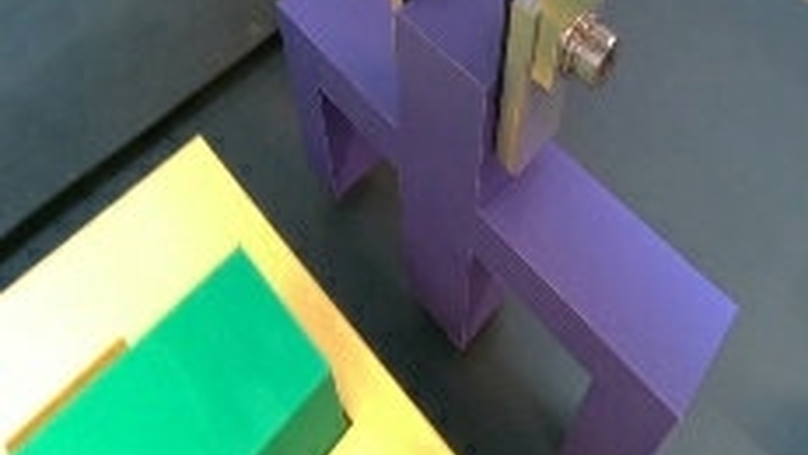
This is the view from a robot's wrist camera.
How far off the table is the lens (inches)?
The camera is at 7.7 inches.

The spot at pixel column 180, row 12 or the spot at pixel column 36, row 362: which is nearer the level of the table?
It's the spot at pixel column 180, row 12.

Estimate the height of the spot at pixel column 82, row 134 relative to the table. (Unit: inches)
It's 0.7 inches up.

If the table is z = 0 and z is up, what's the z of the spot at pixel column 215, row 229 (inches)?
It's 2.2 inches up.

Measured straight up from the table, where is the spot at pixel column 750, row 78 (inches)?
Its height is 0.0 inches.

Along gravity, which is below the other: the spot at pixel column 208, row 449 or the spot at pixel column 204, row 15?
The spot at pixel column 204, row 15 is lower.

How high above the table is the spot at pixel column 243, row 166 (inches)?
It's 0.0 inches up.

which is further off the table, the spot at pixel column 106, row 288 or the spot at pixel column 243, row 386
The spot at pixel column 243, row 386 is higher.

